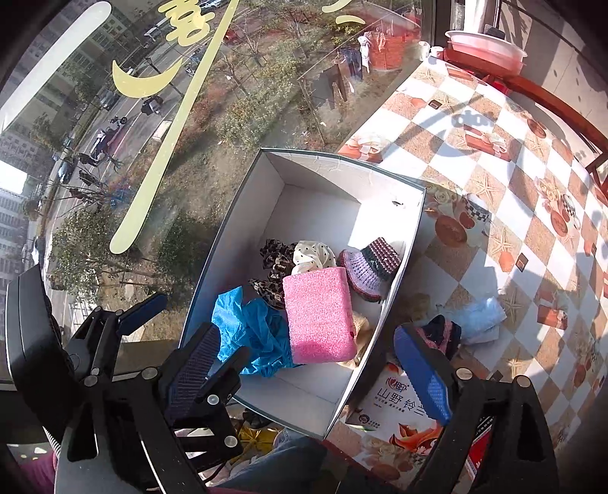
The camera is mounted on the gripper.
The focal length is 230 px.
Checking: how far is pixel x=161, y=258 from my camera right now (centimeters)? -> 119.3 cm.
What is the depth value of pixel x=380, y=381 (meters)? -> 0.217 m.
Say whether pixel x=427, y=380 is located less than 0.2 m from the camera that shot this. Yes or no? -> Yes.
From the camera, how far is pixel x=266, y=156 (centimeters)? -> 27.6 cm.
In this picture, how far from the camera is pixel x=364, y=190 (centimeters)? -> 28.4 cm.
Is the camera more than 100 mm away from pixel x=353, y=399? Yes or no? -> Yes.
